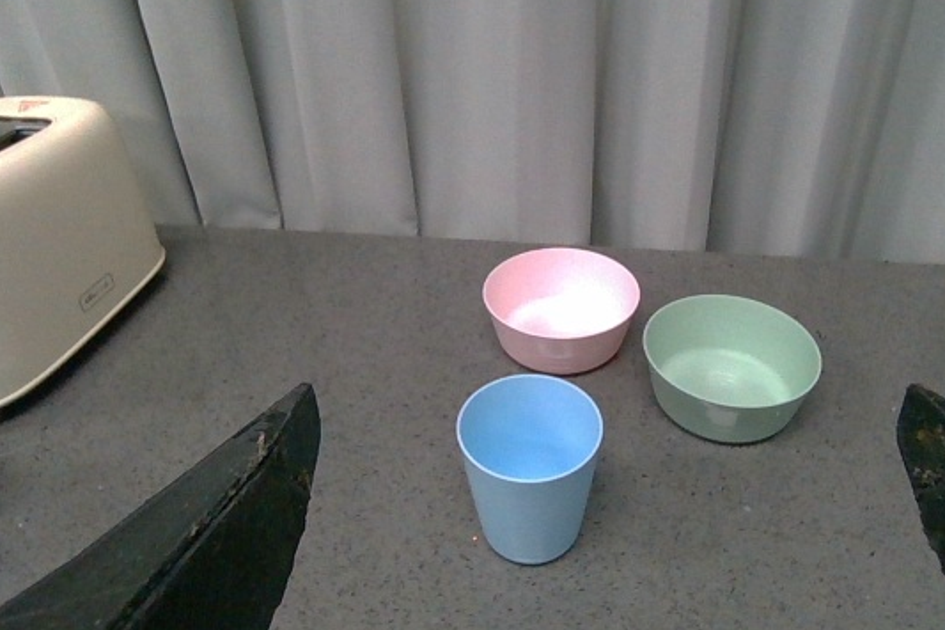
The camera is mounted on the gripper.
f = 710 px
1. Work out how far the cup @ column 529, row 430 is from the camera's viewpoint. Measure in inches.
16.3
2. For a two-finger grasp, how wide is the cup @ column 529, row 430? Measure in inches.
2.5
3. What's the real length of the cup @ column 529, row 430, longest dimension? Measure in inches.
4.0
